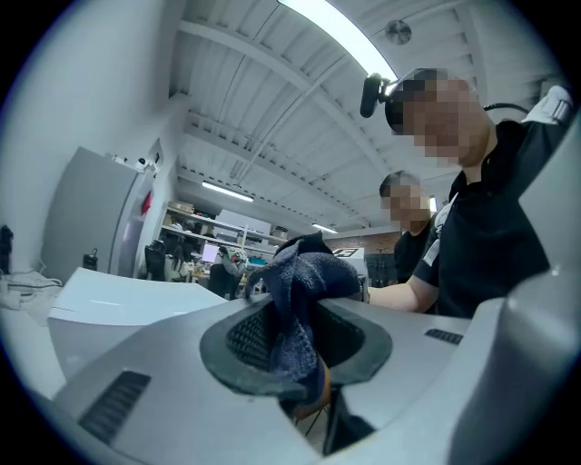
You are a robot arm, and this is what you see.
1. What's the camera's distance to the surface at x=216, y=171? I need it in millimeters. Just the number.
2846
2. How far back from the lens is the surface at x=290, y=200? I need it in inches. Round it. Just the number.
151
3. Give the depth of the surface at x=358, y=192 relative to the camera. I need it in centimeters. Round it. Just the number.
289
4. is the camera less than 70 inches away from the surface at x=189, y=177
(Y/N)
N
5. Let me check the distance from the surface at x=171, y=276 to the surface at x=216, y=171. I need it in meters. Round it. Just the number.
2.40
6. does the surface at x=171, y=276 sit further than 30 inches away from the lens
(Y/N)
Y
